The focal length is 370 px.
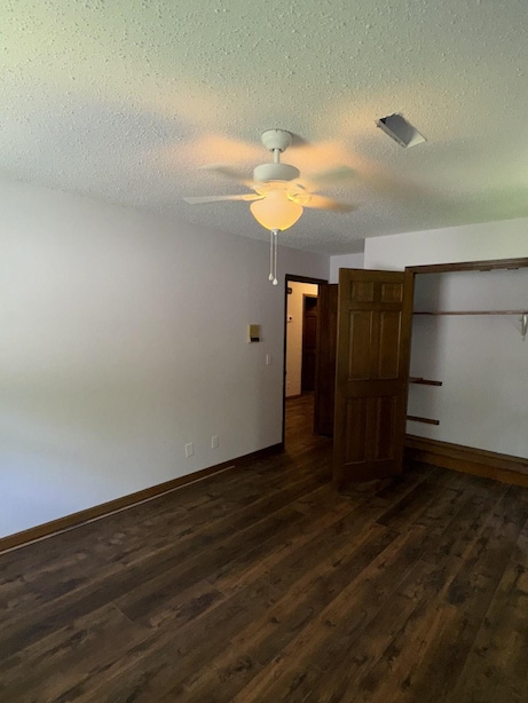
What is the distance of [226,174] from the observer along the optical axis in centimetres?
230

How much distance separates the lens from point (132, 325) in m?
3.22

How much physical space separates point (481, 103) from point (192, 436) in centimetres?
327

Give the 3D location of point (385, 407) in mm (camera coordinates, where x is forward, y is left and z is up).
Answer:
(3659, -1249, -579)

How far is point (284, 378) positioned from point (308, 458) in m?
1.01

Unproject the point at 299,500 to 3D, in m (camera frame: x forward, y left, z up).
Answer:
(3.27, -0.34, -1.37)

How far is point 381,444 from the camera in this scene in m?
3.67

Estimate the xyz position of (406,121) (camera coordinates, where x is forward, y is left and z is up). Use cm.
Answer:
(167, -64, 100)

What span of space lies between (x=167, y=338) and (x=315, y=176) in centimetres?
190

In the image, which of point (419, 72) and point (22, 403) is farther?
point (22, 403)

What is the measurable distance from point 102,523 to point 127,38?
118 inches

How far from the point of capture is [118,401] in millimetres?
3158

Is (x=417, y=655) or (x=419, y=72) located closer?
(x=419, y=72)

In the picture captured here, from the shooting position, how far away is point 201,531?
9.21 ft

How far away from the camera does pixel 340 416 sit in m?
3.47

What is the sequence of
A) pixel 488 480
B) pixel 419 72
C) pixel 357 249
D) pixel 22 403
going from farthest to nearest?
pixel 357 249
pixel 488 480
pixel 22 403
pixel 419 72

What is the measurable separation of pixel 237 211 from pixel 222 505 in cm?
249

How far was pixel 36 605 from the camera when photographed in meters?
2.12

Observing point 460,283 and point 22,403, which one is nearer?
point 22,403

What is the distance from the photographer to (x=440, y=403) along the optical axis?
4.05 m

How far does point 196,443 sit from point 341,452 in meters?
1.44

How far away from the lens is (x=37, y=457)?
9.05 feet

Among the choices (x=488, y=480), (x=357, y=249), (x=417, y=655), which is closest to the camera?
(x=417, y=655)
